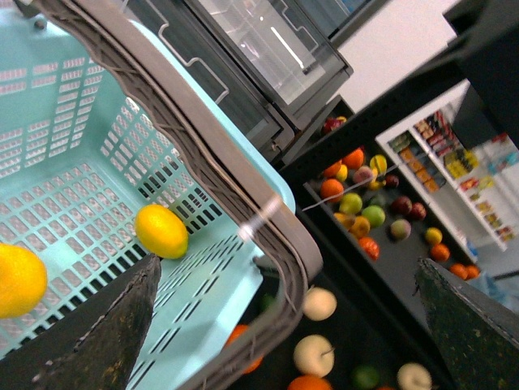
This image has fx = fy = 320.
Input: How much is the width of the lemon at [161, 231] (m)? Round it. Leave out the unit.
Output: 0.06
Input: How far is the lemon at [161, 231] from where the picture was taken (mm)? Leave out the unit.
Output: 412
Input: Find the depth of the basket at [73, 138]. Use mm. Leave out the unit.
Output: 409
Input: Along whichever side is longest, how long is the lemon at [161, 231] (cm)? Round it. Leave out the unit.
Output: 8
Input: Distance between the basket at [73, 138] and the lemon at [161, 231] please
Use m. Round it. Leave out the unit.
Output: 0.16
